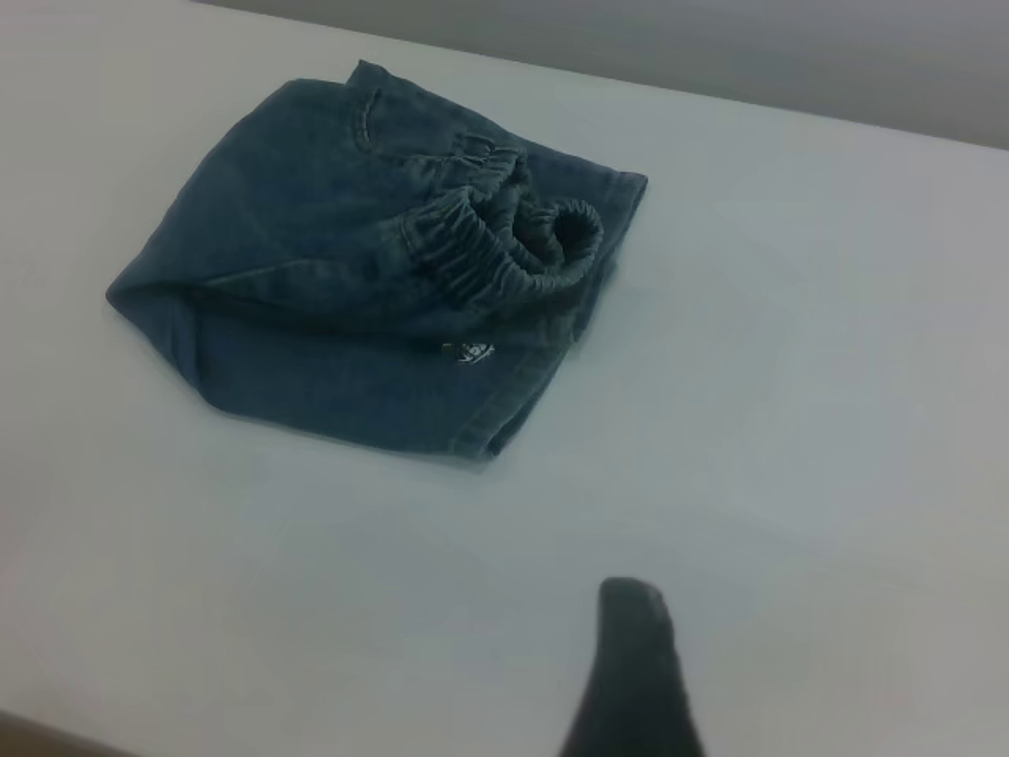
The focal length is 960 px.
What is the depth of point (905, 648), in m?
0.47
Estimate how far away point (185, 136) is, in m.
0.69
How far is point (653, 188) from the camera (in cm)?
67.0
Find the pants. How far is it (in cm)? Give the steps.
Pixel: (363, 298)
Opposite edges: (182, 189), (569, 350)
Size in pixels = sqrt((569 - 182)^2 + (350 - 189)^2) = 419 px
True size: about 25.7 cm
Depth = focal length * true size / size in pixels = 960 * 25.7 / 419 = 58.9 cm
